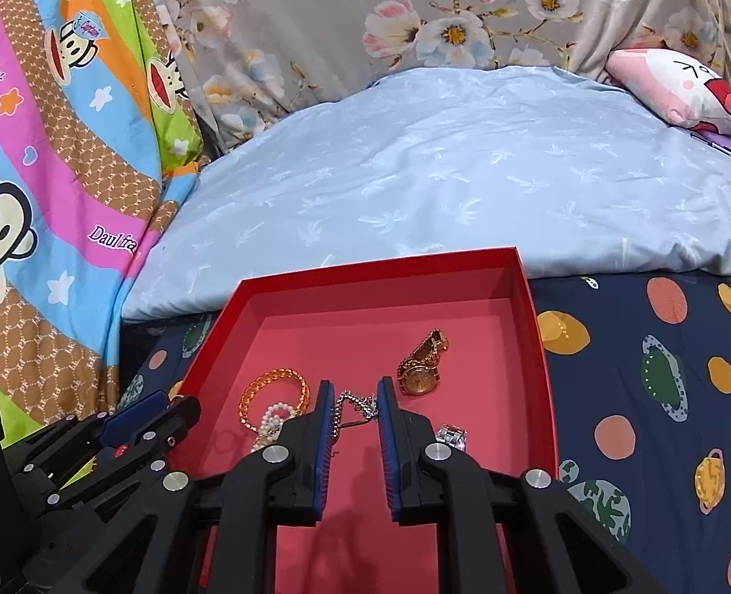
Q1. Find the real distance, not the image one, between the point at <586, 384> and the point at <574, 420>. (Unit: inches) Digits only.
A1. 1.1

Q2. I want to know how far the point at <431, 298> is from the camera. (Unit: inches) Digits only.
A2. 10.3

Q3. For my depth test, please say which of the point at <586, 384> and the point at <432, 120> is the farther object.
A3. point at <432, 120>

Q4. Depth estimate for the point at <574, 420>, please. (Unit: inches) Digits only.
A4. 6.3

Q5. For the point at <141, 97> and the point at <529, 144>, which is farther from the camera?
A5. point at <141, 97>

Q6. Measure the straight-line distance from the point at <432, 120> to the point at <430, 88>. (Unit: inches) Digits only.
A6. 11.2

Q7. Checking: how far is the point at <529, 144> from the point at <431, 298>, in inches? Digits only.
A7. 12.3

